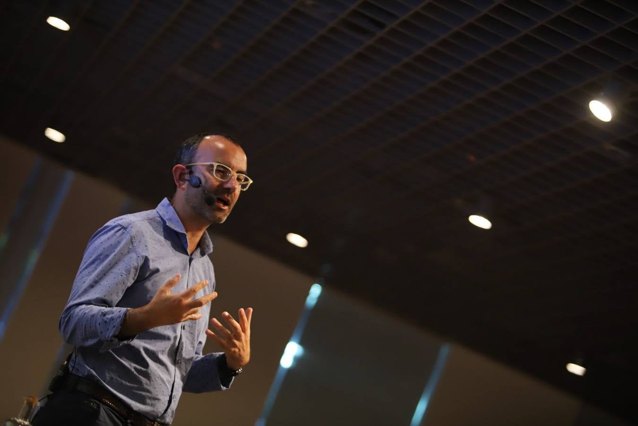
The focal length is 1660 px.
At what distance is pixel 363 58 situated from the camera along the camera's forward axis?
25.9 ft

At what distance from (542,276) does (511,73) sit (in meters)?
5.02

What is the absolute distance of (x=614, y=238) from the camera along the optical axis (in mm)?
9984

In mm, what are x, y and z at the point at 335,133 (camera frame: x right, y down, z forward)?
(99, -471, 9805)

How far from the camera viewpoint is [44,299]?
1476 centimetres

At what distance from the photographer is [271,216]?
13.8 metres

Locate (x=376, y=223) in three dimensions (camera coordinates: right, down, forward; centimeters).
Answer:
(42, 8, 1220)

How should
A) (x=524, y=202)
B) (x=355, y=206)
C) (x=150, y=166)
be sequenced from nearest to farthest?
(x=524, y=202)
(x=355, y=206)
(x=150, y=166)

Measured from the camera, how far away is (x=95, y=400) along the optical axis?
12.4ft

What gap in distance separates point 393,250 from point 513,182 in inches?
153

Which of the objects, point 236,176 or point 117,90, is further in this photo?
point 117,90

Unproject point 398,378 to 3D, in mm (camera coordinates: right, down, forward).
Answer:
(858, 1791, 17969)

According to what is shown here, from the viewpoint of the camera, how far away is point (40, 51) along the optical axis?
35.8 feet

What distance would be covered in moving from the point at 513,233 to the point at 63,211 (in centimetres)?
564

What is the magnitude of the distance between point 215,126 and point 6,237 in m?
4.84

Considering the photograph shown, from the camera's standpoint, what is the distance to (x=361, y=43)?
762 centimetres

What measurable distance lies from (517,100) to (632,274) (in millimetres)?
3542

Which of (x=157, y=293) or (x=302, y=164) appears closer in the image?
(x=157, y=293)

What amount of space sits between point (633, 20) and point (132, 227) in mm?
2641

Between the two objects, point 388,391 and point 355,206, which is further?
point 388,391

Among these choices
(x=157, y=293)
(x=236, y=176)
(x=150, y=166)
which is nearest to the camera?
(x=157, y=293)

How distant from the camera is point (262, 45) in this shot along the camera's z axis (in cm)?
844

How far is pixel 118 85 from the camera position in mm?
11008
